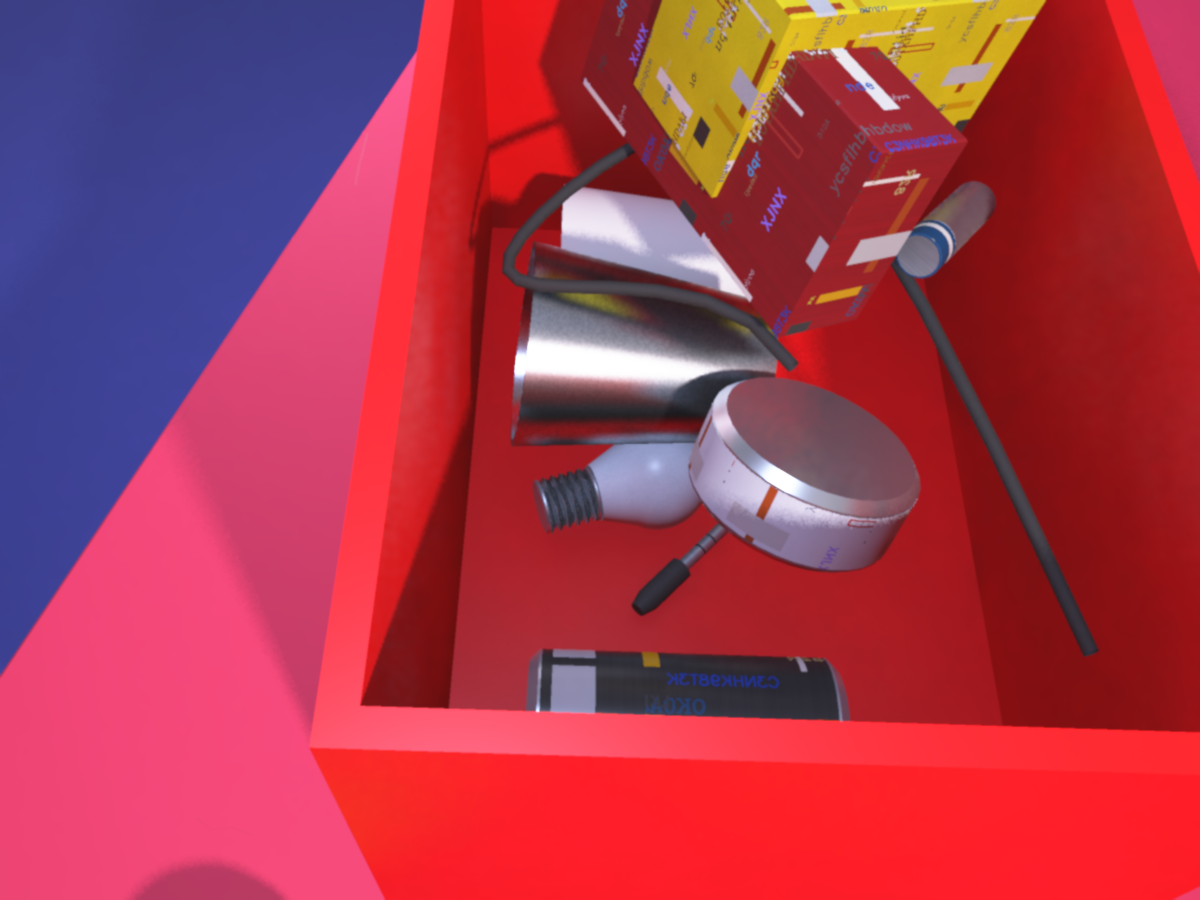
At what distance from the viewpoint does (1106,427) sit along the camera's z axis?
0.420 m

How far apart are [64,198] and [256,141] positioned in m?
0.280

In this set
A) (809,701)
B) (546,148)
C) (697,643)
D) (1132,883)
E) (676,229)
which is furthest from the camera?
(546,148)

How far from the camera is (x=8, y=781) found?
47.8cm

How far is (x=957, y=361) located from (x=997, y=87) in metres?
0.181

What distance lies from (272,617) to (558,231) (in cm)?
26.6

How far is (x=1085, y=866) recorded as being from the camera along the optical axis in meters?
0.348

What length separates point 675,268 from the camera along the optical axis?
1.844 feet

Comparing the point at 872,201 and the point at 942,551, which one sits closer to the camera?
the point at 872,201

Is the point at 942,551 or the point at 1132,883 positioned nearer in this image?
the point at 1132,883

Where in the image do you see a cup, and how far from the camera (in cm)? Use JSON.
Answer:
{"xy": [623, 358], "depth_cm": 46.7}

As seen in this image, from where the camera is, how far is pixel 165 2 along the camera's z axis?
1.900 metres

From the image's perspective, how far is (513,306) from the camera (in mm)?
622

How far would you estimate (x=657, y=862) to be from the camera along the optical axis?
1.157 feet

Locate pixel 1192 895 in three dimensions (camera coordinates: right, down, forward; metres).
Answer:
(0.240, 0.181, 0.474)

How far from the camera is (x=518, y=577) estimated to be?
1.756ft

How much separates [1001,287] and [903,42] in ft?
0.505

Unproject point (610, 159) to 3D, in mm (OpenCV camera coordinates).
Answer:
(4, -121, 489)

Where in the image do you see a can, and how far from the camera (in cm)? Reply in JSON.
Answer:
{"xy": [802, 475], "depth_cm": 41.7}
